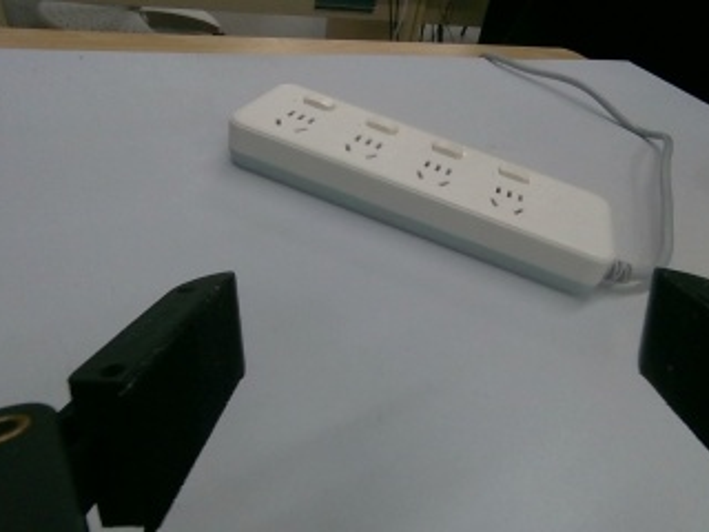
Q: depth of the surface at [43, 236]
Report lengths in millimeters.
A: 218mm
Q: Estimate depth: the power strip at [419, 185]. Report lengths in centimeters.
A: 24.9cm
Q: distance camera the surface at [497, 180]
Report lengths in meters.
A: 0.267m
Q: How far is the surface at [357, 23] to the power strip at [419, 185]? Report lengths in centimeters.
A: 185.7cm
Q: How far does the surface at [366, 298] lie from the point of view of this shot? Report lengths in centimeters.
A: 22.2cm
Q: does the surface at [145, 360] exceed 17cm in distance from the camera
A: no
